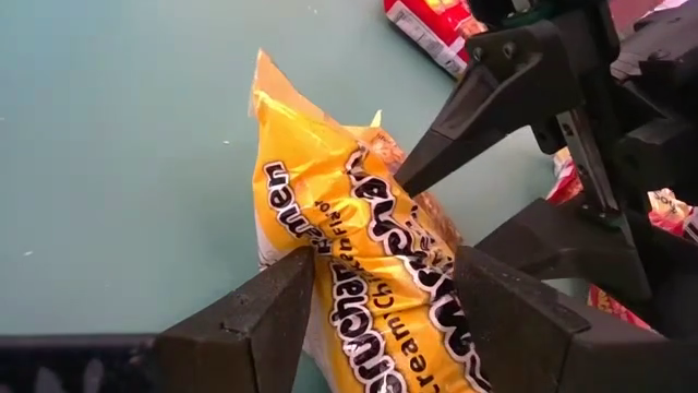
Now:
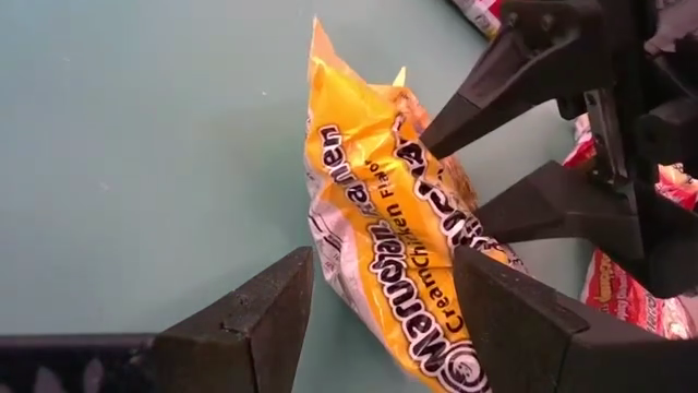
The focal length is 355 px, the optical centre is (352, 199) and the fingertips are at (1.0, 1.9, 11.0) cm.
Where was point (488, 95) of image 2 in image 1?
[459, 126]
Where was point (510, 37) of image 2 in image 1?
[477, 73]
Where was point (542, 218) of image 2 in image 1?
[536, 257]
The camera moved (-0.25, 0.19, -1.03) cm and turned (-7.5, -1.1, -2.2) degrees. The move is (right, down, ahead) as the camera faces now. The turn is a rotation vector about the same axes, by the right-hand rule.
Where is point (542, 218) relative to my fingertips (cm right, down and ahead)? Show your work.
Same point in image 1: (536, 257)
Lens distortion: small
Without the rotation = (536, 257) rotated by (7.5, 1.1, 2.2) degrees = (541, 217)
Disparity in x = 541 - 542 = -1 px, too small to triangulate
Depth by eye ≈ 16.0 cm
Right of the camera = (x - centre x) × depth / focal length = (542 - 352) × 16.0 / 355 = 8.6 cm
Down from the camera = (y - centre y) × depth / focal length = (218 - 199) × 16.0 / 355 = 0.9 cm
Offset = (right, down, depth) - fingertips = (8.6, 0.9, 16.0) - (1.0, 1.9, 11.0) = (7.6, -1.0, 5.0) cm
If I closed now, would that point be between the fingertips? no
